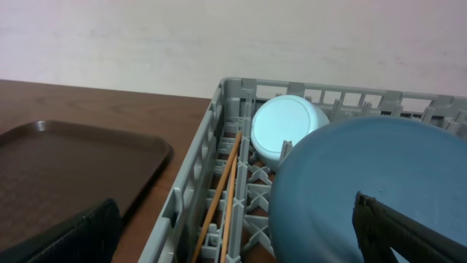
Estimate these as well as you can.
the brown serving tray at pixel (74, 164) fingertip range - 37.1cm
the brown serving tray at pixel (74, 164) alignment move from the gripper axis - 25.0cm to the left, 13.2cm down
